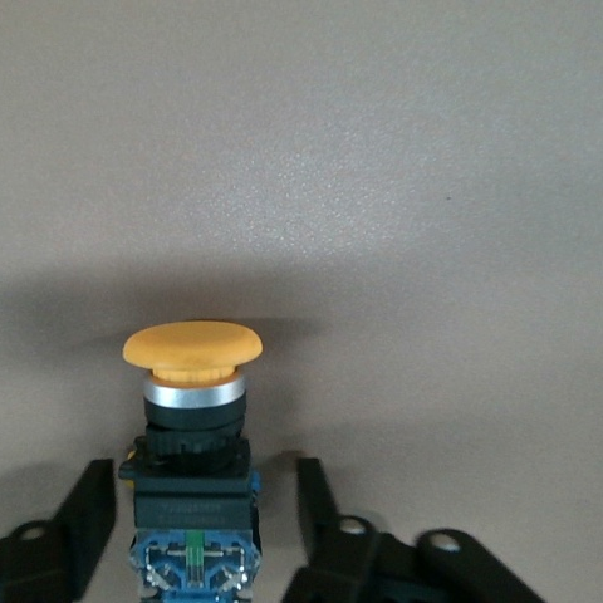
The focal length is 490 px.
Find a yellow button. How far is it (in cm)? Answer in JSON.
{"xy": [192, 352], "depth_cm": 13.2}
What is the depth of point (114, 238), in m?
0.154
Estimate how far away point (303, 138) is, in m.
0.150
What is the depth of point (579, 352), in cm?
15.7
